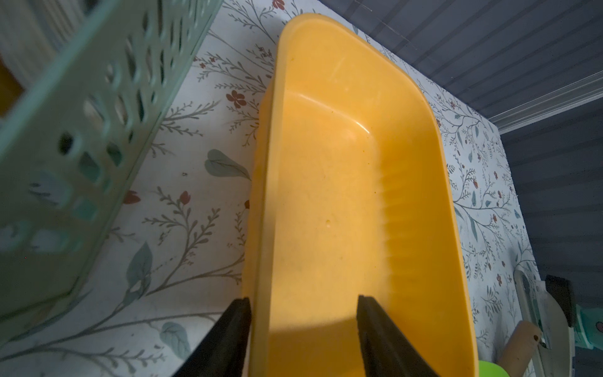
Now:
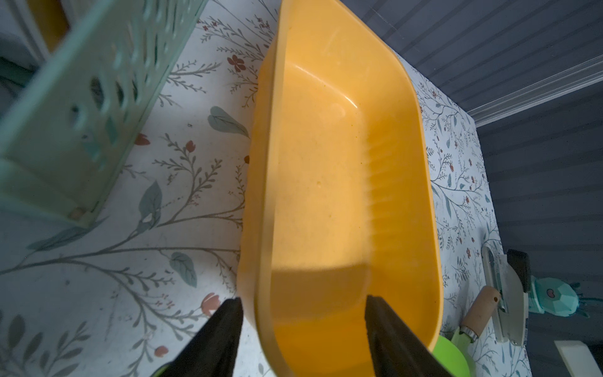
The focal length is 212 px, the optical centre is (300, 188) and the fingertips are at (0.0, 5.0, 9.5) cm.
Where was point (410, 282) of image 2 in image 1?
[438, 334]
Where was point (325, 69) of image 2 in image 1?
[333, 96]
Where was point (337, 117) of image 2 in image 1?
[347, 145]
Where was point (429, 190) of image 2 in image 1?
[452, 216]
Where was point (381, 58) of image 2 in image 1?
[393, 81]
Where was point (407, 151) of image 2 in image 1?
[427, 179]
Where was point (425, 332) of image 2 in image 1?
out of view
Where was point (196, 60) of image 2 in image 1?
[192, 101]
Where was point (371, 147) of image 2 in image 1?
[386, 175]
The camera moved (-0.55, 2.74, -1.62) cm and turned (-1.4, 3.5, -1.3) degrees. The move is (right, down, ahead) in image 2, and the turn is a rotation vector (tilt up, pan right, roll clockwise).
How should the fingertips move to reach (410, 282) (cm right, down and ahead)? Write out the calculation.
Same point in image 1: (438, 334)
Lens distortion: small
Corrected for the turn = (438, 334) rotated by (1.4, -3.5, 1.3) degrees = (415, 324)
Parallax in y = 324 - 282 = 42 px
Pixels from centre = 324 - 188 = 136 px
Depth = (focal length * move down - pixels from centre * move ahead) / parallax = (212 * 2.74 - 136 * (-1.62)) / 42 = (580.88 - (-220.32)) / 42 = 801.2 / 42 = 19.1 cm
Right of the camera ~ 10.0 cm
Down from the camera ~ 8.0 cm
From the fingertips = (right, down, depth) - fingertips = (10.0, 8.0, 19.1) - (0.0, 5.0, 9.5) = (10.0, 3.0, 9.6) cm
Would the fingertips close on that exact spot? no
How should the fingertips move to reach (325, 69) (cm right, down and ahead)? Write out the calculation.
Same point in image 1: (333, 96)
Lens distortion: small, but non-square pixels can throw off triangulation
Depth ~ 21.8 cm
Right of the camera ~ 2.6 cm
Down from the camera ~ -11.4 cm
From the fingertips = (right, down, depth) - fingertips = (2.6, -11.4, 21.8) - (0.0, 5.0, 9.5) = (2.6, -16.4, 12.3) cm
Would the fingertips close on that exact spot? no
